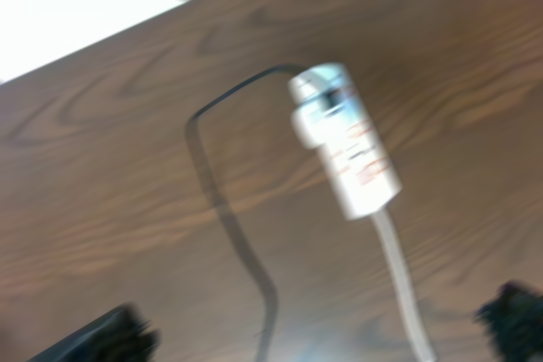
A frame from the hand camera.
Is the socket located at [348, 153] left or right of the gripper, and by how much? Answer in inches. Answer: Right by 2.0 inches.
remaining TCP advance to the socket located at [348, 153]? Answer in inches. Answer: Around 13.8 inches.
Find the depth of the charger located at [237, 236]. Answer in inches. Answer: Around 18.4 inches.
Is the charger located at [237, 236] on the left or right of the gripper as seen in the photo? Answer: Left.
